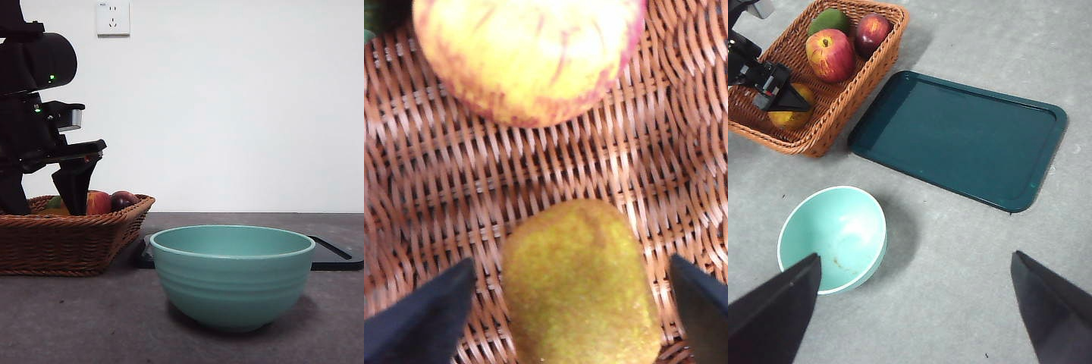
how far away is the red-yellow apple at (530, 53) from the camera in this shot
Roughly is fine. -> 89 mm
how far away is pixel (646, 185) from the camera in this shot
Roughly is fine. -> 156 mm
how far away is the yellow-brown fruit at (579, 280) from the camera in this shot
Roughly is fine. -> 105 mm
